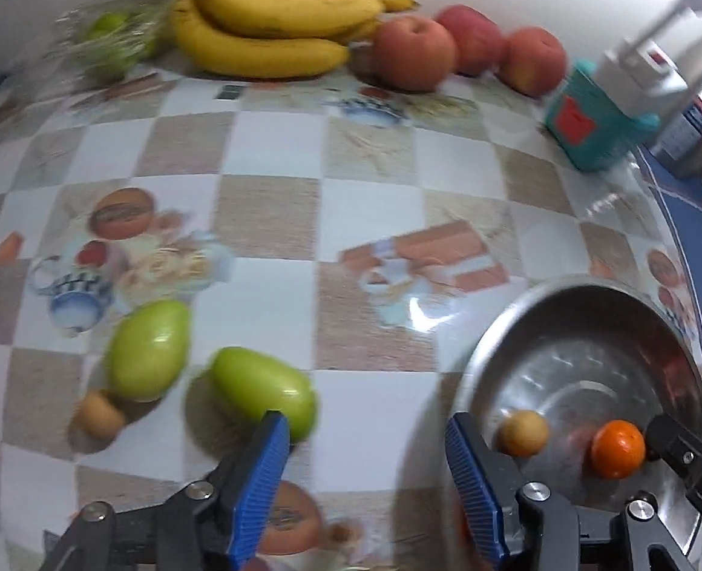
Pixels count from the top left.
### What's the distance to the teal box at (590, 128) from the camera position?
Looks like 10.1 in.

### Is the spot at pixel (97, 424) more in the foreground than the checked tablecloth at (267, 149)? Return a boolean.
true

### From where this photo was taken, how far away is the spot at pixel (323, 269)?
It's roughly 8.2 in from the lens.

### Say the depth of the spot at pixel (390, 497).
Close to 6.4 in.

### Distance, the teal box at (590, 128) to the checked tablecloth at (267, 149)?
The distance is about 10.6 in.

